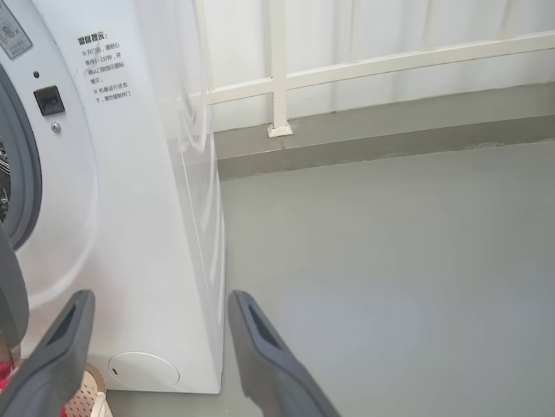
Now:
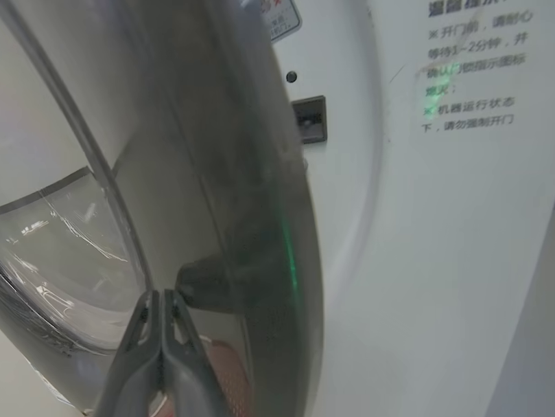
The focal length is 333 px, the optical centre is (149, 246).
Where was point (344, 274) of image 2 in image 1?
[95, 191]
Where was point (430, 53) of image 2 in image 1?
[86, 62]
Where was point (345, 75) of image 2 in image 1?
[61, 73]
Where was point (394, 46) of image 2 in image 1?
[71, 59]
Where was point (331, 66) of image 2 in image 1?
[54, 69]
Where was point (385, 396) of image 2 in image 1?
[138, 264]
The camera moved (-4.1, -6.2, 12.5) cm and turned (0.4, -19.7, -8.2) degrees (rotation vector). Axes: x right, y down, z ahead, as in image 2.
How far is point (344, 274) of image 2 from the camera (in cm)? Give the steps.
Match in image 1: (95, 191)
Lens distortion: small
Without the rotation = (95, 191) rotated by (-0.4, 19.7, 8.2) degrees = (219, 194)
Disparity in x = 219 - 344 = -125 px
Pixels from centre = 219 - 149 = 70 px
Depth = (focal length * move right - pixels from centre * move ahead) / disparity = (333 * (-4.1) - 70 * 12.5) / (-125) = (-1365.3 - 875) / (-125) = -2240.3 / (-125) = 17.9 cm
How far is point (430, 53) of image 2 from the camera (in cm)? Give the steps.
Match in image 1: (86, 62)
Lens distortion: too large to triangulate
Depth ≈ 11.0 cm
